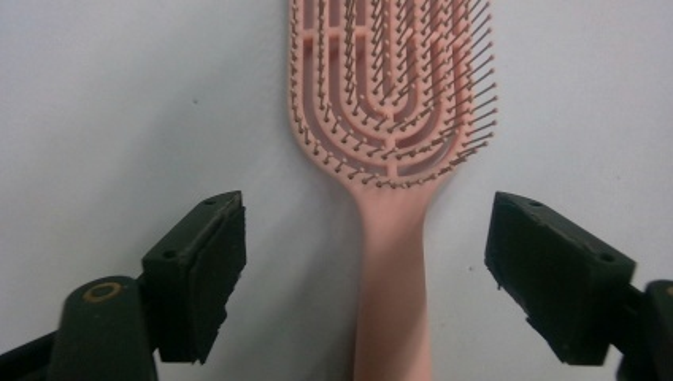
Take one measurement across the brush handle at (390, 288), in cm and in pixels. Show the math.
Physical span ≈ 2.1 cm
Endpoints: (361, 288), (424, 288)
Span in the image = 424 - 361 = 63 px
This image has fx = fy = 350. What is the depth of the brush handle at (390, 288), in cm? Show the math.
Depth = focal length * physical span / span in the image = 350 * 2.1 / 63 = 11.7 cm
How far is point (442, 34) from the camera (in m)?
0.13
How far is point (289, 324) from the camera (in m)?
0.13
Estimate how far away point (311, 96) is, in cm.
13.0
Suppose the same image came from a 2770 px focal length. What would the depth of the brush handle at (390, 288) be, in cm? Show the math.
Depth = focal length * physical span / span in the image = 2770 * 2.1 / 63 = 92.3 cm
